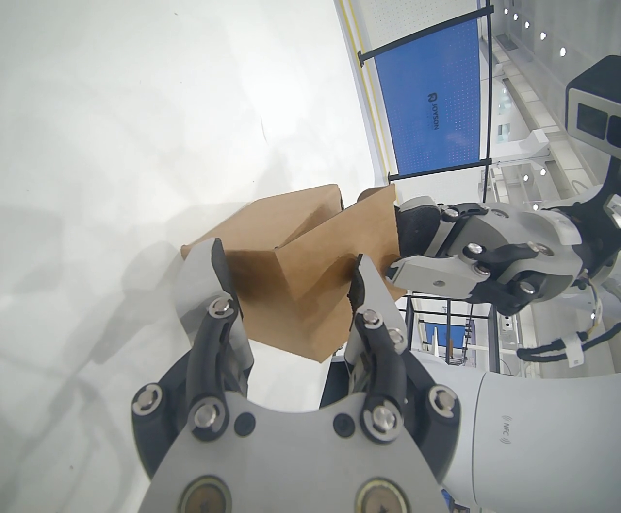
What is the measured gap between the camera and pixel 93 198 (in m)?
0.11

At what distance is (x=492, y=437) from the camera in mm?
307

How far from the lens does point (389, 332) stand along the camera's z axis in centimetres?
8.6

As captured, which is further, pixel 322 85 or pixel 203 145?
pixel 322 85

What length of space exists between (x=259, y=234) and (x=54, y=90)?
114 millimetres

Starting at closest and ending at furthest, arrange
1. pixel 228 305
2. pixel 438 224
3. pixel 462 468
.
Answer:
pixel 228 305 < pixel 438 224 < pixel 462 468

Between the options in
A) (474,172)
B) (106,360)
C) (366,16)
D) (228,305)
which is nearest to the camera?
(228,305)

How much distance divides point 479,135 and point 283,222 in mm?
3326

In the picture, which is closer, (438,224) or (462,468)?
(438,224)

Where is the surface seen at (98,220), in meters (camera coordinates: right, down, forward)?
(-0.099, -0.020, 0.111)

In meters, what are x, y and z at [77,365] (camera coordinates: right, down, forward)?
(-0.104, 0.050, 0.103)

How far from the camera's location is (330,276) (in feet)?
0.39

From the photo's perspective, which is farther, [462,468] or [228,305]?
[462,468]

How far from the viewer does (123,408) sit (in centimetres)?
11.9

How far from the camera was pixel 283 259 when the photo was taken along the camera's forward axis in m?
0.10

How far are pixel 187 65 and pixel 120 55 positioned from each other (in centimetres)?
4.6

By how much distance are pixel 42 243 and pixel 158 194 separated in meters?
0.06

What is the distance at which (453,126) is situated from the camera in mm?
2437

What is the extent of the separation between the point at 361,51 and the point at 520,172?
4.39 meters

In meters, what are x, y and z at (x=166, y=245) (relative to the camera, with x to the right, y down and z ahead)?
(-0.080, -0.009, 0.141)

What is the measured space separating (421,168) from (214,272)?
11.557 ft

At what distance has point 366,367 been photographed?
3.13 inches

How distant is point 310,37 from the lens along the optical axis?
0.967 ft
